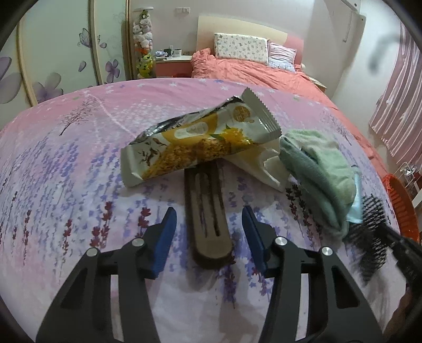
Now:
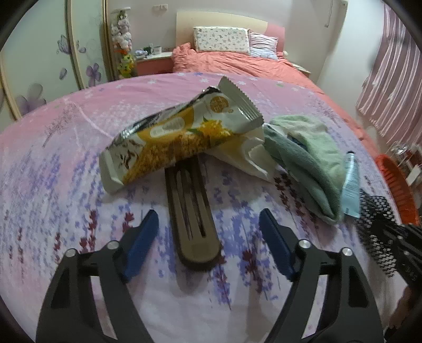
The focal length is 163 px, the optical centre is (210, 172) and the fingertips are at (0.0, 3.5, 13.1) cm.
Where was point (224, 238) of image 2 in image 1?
[235, 240]
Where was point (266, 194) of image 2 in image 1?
[277, 203]
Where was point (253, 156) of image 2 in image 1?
[268, 166]
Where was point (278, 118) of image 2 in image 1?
[293, 131]
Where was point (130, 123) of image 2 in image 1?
[152, 123]
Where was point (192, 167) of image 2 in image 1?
[211, 171]
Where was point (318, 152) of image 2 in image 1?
[328, 166]
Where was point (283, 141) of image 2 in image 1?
[297, 154]
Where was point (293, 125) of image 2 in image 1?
[306, 139]
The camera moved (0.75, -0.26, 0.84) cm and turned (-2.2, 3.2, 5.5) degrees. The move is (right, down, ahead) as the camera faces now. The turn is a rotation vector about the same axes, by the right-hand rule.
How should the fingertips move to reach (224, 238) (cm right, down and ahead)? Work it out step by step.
Match in image 1: (235, 240)
Lens distortion: small
Without the rotation = (235, 240) rotated by (2.2, -3.2, -5.5) degrees = (231, 230)
Disparity in y = 230 - 238 = -8 px, too small to triangulate
Depth ≈ 11.7 cm
Right of the camera ≈ 1.1 cm
Down from the camera ≈ 5.1 cm
Offset = (right, down, depth) - fingertips = (1.1, 5.1, 11.7) - (0.0, 3.5, 13.1) = (1.1, 1.6, -1.4) cm
Would the fingertips close on that exact spot? maybe
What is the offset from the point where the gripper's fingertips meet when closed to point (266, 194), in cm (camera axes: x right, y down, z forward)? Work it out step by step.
Match in image 1: (277, 203)
Lens distortion: small
Without the rotation = (277, 203) rotated by (2.2, -3.2, -5.5) degrees = (269, 190)
Disparity in y = 190 - 194 = -4 px, too small to triangulate
Depth ≈ 14.3 cm
Right of the camera ≈ 5.2 cm
Down from the camera ≈ 2.0 cm
Offset = (right, down, depth) - fingertips = (5.2, 2.0, 14.3) - (0.0, 3.5, 13.1) = (5.2, -1.5, 1.2) cm
Would the fingertips close on that exact spot? no
